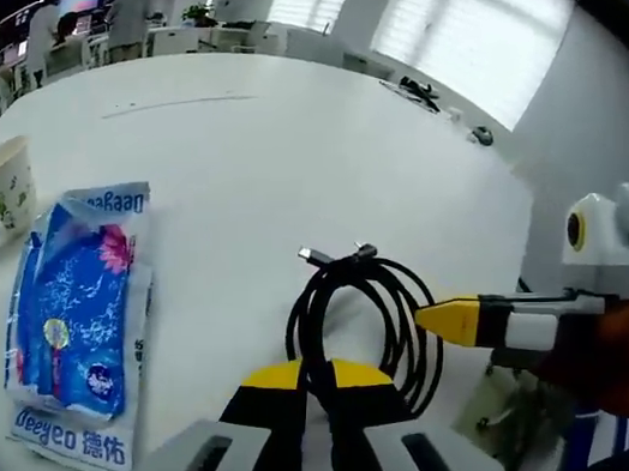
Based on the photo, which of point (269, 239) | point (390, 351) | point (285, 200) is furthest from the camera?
point (285, 200)

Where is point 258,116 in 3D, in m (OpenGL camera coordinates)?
(-0.093, 0.198, -0.384)

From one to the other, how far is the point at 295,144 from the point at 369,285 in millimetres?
254

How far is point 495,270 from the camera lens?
1.001ft

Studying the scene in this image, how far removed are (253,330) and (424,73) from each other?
2.701m

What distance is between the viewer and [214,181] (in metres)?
0.246

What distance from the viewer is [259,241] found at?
0.694 ft

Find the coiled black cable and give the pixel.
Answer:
(371, 322)

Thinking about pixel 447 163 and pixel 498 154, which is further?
pixel 498 154

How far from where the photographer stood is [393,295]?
6.64 inches

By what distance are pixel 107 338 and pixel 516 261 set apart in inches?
21.64

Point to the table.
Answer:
(285, 143)

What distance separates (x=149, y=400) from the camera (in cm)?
10.3

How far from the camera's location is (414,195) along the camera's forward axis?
1.166 ft

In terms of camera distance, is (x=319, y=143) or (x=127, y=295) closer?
(x=127, y=295)

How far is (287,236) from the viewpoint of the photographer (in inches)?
8.83

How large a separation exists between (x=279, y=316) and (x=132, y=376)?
109 millimetres

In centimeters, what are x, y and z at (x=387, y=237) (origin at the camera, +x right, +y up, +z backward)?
(7.8, -0.2, -26.7)

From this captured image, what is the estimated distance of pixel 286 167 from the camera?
301 millimetres
